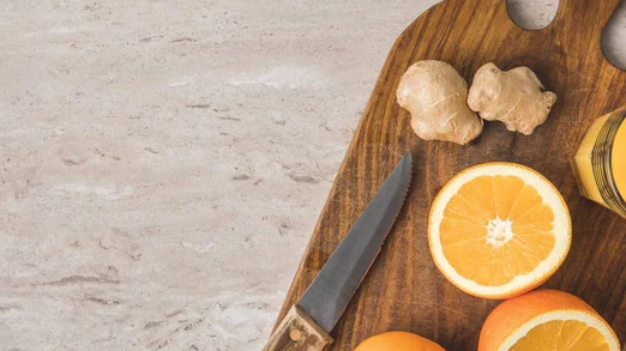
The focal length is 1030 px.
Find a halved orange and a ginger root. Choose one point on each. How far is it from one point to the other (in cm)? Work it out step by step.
Halved orange: pixel (499, 230), depth ≈ 57.4 cm
Ginger root: pixel (511, 97), depth ≈ 58.5 cm
Offset across the image ≈ 7.6 cm
Depth offset = 58.5 - 57.4 = 1.1 cm
Total distance = √(offset across the image² + depth offset²) = √(7.6² + 1.1²) = 7.7 cm
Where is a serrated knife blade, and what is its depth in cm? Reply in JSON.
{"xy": [356, 252], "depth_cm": 60.6}
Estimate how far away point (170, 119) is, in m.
0.651
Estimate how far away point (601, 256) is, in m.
0.606
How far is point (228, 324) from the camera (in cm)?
64.8
